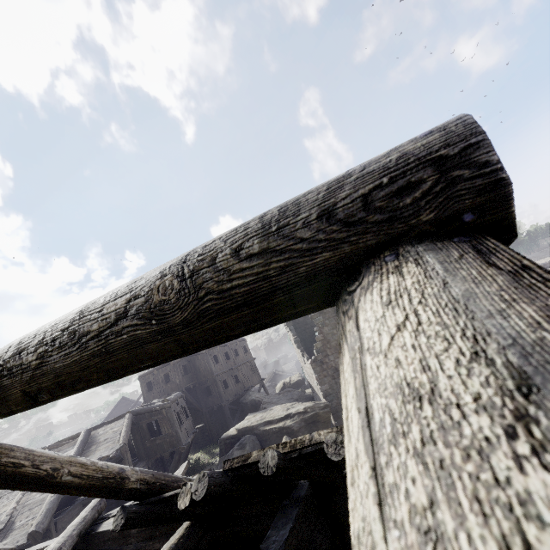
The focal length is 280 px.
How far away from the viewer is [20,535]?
1123cm

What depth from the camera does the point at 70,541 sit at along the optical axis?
6156 millimetres

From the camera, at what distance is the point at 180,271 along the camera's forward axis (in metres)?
1.08

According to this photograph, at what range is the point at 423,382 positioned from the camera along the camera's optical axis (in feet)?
1.28

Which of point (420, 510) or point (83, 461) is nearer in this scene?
point (420, 510)

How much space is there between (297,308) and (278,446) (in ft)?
11.4

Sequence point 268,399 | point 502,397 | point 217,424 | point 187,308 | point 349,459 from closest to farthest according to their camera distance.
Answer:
1. point 502,397
2. point 349,459
3. point 187,308
4. point 268,399
5. point 217,424

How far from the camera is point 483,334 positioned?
1.28 feet

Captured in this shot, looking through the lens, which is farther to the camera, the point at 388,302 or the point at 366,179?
the point at 366,179

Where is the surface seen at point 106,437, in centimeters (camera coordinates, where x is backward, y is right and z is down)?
(-1579, -970, 935)

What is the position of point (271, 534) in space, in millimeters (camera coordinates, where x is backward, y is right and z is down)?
(-3994, -44, 3763)

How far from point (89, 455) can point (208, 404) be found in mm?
13407

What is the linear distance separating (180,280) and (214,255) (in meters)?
0.18

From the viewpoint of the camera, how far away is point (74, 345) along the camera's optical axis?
1.32m

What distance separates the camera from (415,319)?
499 mm

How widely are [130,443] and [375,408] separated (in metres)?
26.3

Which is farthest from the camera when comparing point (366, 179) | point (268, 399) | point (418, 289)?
point (268, 399)

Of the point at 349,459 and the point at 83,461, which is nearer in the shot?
the point at 349,459

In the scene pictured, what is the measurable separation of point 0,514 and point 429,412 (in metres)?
20.8

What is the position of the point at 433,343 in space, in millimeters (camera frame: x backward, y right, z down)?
(-434, 250, 108)

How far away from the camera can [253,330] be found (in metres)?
1.09

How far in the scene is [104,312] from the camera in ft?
4.12

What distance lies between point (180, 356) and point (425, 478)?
1.16m
